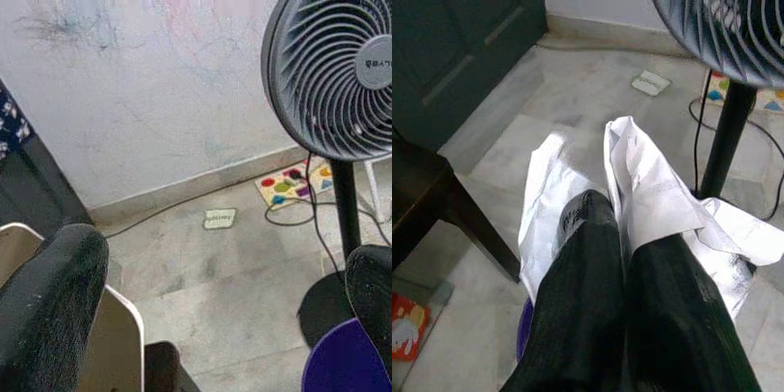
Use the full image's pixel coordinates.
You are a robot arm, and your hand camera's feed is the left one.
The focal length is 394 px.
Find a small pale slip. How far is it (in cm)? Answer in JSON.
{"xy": [219, 219], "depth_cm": 136.4}
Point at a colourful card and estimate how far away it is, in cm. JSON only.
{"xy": [291, 183], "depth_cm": 138.8}
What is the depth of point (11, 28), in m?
1.12
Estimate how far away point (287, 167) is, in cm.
145.9
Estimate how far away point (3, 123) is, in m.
1.01
